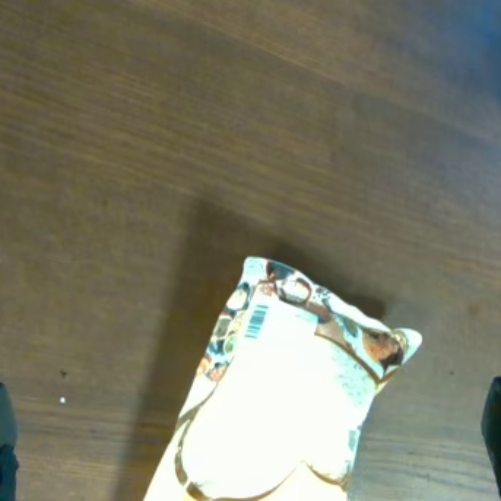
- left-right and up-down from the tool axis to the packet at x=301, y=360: right 3.2cm / down 13.3cm
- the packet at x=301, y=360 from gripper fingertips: 21.8cm
